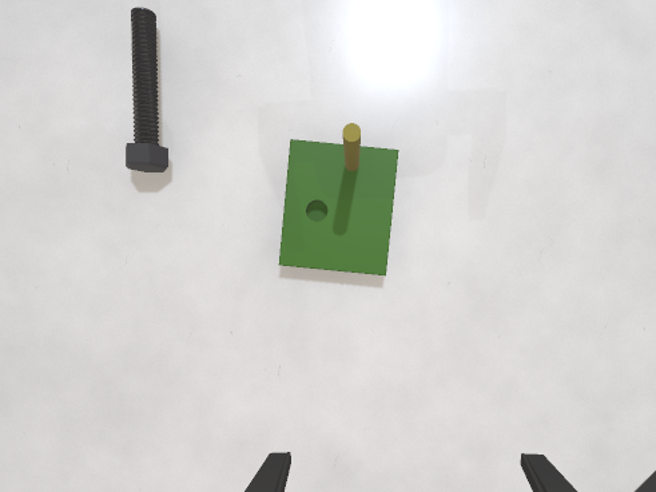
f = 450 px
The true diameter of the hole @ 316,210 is 0.011 meters.
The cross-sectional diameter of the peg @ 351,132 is 0.007 meters.
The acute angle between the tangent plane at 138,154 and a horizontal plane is 1°.
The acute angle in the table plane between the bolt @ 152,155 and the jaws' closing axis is 90°.
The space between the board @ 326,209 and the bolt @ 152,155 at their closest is 0.060 meters.
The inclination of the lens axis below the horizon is 86°.
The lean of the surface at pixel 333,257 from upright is 90°.
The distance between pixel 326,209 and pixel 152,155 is 0.088 meters.
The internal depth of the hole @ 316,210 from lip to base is 0.007 meters.
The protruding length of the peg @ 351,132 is 0.052 meters.
